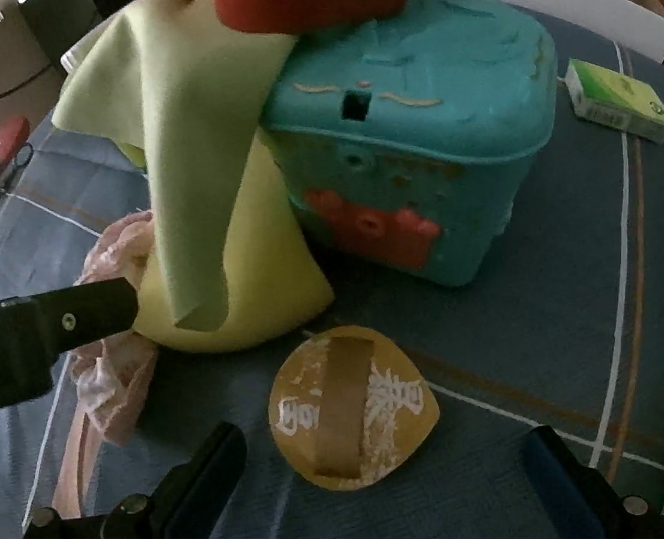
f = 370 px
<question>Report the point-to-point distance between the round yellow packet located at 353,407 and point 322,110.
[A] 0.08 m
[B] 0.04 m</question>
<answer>A</answer>
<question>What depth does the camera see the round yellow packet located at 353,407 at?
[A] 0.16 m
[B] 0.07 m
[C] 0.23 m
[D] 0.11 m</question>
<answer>D</answer>
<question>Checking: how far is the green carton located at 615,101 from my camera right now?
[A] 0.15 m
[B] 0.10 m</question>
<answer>A</answer>
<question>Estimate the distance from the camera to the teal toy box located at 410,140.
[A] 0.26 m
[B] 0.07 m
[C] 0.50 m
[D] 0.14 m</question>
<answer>B</answer>
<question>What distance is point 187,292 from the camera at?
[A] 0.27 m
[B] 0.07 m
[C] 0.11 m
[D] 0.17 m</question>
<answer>B</answer>
